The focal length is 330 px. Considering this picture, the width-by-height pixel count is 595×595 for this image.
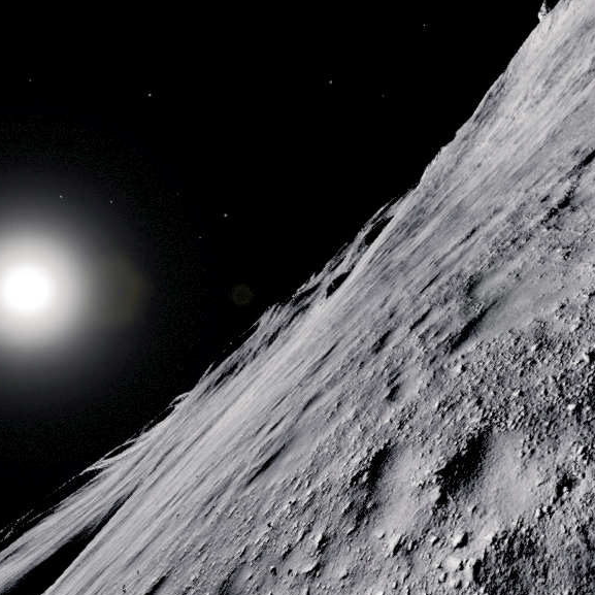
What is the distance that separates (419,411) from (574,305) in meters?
1.88

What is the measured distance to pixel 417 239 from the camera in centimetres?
1897

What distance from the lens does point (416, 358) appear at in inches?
198

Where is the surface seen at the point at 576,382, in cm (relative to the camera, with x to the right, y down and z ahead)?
(209, 63, 245)

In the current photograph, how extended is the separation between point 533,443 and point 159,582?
559cm

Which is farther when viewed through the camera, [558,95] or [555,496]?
[558,95]

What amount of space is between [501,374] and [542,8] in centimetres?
9229

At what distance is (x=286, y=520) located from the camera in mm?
3836

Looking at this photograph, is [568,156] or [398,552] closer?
[398,552]

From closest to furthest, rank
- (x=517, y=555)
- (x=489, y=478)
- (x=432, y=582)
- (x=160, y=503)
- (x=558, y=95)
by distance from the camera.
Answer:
(x=517, y=555) < (x=432, y=582) < (x=489, y=478) < (x=160, y=503) < (x=558, y=95)

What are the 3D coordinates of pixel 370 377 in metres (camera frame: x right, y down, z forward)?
(1.29, 1.41, 5.77)

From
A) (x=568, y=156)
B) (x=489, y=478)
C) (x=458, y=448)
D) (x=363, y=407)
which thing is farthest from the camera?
(x=568, y=156)

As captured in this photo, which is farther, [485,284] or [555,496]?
[485,284]

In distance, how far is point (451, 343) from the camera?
14.9 ft

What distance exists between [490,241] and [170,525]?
9.47m

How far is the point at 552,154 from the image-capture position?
10127 mm

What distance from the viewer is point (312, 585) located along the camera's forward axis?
2.68 m

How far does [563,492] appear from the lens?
1874 mm

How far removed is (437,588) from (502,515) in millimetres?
578

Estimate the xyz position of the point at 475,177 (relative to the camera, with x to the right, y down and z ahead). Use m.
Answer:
(12.08, -8.09, 22.19)

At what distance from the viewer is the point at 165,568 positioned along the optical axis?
17.1ft

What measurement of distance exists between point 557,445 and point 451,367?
6.13ft

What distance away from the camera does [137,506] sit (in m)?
40.0
